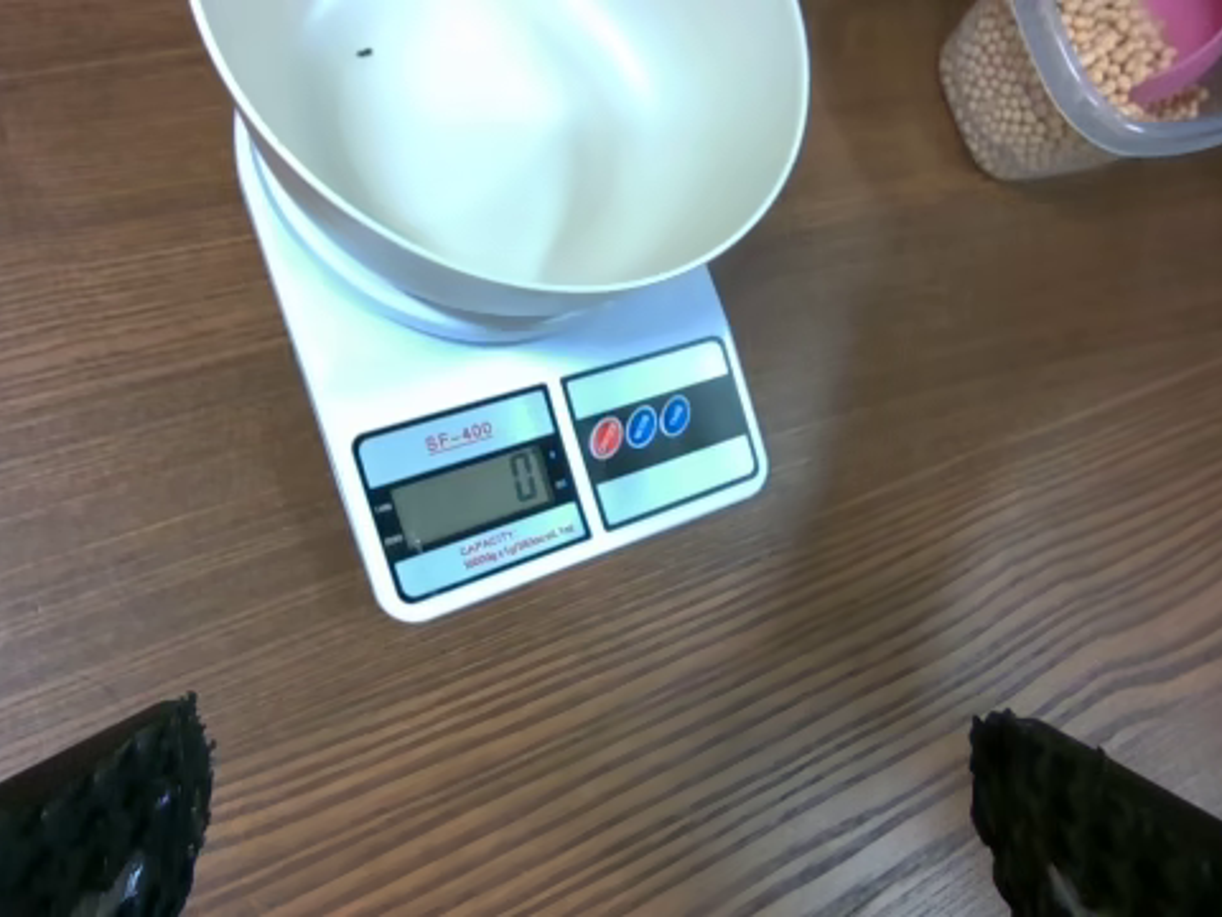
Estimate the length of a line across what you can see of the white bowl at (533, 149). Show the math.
Real span ~ 13.9 cm
Edges: (266, 157), (793, 157)
Apparent span = 793 - 266 = 527 px
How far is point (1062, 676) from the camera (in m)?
0.37
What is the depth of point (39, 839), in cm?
6.8
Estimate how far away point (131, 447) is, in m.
0.25
